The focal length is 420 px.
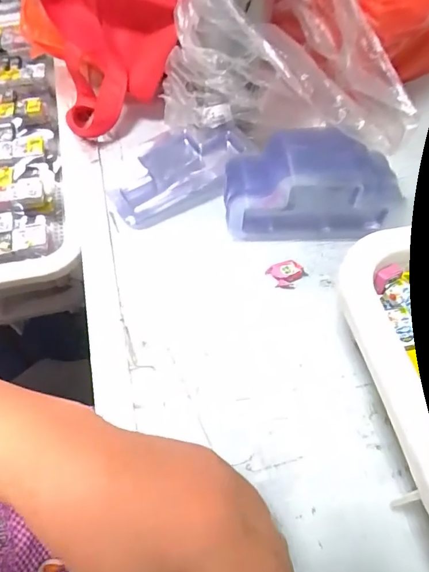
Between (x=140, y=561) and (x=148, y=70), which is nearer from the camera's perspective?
(x=140, y=561)

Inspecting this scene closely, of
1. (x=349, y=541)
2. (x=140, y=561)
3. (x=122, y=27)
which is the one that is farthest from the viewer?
(x=122, y=27)

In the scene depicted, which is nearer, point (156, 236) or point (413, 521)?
point (413, 521)

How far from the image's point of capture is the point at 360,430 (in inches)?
11.13

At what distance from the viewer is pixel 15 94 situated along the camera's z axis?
21.39 inches

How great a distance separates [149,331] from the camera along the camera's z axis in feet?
1.042

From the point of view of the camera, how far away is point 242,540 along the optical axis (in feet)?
0.594

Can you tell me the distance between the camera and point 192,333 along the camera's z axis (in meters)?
0.318

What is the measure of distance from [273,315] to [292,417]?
0.079 metres

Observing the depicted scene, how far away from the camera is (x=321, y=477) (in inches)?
10.46

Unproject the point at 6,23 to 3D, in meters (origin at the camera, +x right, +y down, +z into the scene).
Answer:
(-0.300, -0.377, 0.610)

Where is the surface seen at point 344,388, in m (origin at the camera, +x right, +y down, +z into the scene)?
(0.091, 0.072, 0.298)

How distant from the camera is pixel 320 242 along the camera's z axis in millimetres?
367

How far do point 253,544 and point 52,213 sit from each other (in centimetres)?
40.9

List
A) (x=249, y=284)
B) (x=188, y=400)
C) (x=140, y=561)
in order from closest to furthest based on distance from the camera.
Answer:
(x=140, y=561) < (x=188, y=400) < (x=249, y=284)

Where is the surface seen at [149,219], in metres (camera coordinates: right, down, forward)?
(-0.058, -0.059, 0.377)

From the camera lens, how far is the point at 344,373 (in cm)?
30.4

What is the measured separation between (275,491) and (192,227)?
8.76 inches

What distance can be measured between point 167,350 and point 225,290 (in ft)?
0.226

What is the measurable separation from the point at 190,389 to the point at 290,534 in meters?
0.106

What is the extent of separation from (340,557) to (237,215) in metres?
0.244

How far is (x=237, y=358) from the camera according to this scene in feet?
1.017

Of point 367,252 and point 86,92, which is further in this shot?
point 86,92
